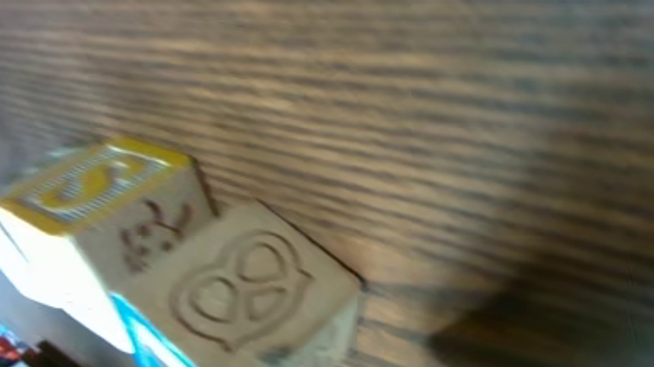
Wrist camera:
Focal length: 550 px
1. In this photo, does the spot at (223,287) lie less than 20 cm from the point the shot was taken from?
yes
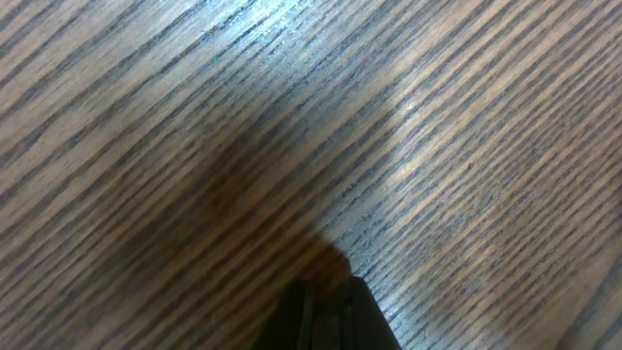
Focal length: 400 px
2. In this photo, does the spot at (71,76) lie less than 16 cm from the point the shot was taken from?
yes
